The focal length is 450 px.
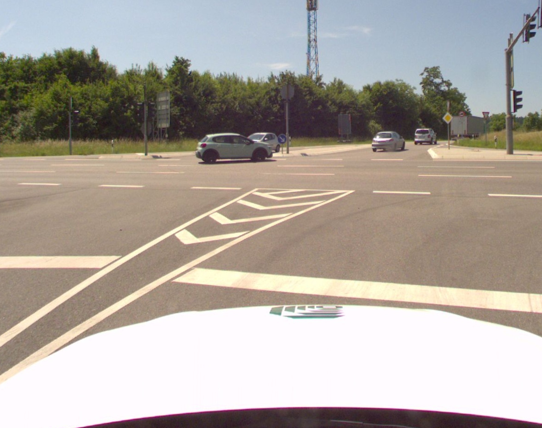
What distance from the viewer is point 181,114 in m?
55.9

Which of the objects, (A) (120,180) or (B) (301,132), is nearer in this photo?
(A) (120,180)

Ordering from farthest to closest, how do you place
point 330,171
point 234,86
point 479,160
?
point 234,86 → point 479,160 → point 330,171

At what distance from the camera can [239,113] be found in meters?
57.3

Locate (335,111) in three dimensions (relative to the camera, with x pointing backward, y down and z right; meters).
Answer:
(-63.91, -14.80, 9.56)

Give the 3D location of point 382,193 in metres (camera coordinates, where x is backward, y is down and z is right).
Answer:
(-11.48, -0.53, 2.89)

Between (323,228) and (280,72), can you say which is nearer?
(323,228)

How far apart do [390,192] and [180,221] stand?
5.88 metres

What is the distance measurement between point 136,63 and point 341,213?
58.2 m

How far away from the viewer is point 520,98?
21.9 meters

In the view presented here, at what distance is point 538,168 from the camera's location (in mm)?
16888

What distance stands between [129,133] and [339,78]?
38344 mm

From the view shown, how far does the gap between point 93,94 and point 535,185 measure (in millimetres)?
49055

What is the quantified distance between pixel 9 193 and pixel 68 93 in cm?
4081

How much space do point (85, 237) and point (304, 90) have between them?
56.5 meters

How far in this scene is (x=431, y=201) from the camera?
33.1 ft

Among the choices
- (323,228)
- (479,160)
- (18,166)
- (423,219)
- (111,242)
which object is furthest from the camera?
(18,166)

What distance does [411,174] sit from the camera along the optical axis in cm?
1600

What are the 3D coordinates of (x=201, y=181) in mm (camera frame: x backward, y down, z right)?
(-15078, -1119, -2274)

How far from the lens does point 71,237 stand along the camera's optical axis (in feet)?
23.9

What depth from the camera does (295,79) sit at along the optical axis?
60061mm

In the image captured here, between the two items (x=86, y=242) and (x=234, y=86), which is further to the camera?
(x=234, y=86)

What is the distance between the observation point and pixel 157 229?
7584mm
